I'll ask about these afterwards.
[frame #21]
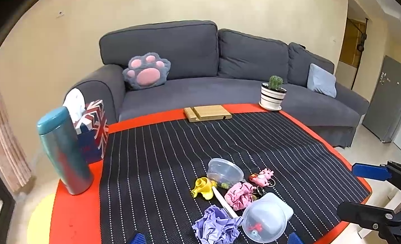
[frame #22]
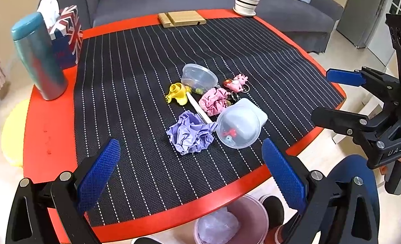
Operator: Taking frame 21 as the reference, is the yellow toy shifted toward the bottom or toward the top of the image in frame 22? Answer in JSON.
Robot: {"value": "toward the top"}
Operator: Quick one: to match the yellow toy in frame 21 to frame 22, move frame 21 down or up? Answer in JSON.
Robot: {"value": "up"}
